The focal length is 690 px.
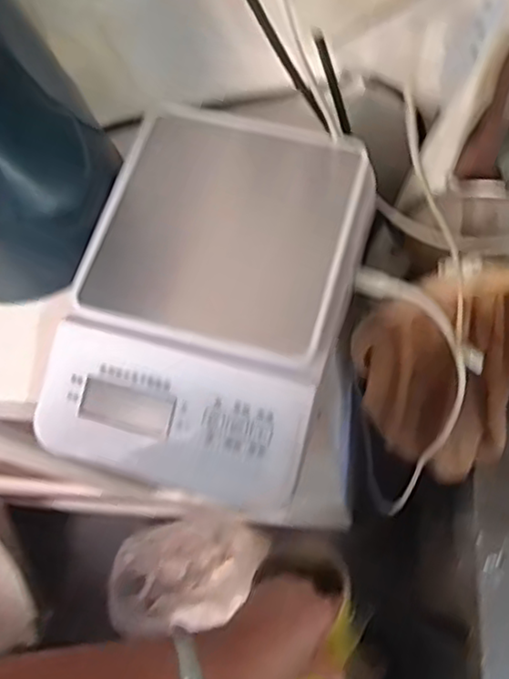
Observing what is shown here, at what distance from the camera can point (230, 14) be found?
1.476ft

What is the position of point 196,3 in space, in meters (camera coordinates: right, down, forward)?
(-0.038, -0.228, 0.448)

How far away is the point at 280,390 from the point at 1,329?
206 millimetres

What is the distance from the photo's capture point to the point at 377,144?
588 mm

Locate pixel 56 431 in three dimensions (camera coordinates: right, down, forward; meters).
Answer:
(-0.111, 0.049, 0.429)

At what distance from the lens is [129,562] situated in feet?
4.315

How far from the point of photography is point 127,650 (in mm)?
526

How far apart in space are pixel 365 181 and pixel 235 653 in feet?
1.213

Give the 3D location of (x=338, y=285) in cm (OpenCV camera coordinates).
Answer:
(5.2, -3.5, 40.4)

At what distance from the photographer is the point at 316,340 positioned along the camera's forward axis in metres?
0.388

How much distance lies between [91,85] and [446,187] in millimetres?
259

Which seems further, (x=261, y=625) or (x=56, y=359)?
(x=261, y=625)

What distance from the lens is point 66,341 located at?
1.394 feet

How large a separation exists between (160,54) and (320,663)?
0.534m

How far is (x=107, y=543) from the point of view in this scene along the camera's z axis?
152.3 centimetres

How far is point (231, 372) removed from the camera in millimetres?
396

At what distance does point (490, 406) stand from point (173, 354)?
28.3cm

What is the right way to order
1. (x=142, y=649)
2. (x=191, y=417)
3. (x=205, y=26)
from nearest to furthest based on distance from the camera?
1. (x=191, y=417)
2. (x=205, y=26)
3. (x=142, y=649)

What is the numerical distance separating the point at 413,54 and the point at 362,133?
0.392ft

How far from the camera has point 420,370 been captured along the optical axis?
1.855 feet

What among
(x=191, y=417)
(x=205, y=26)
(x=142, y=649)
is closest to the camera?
(x=191, y=417)

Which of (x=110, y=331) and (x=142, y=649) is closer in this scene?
(x=110, y=331)

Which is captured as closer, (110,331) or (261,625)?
(110,331)
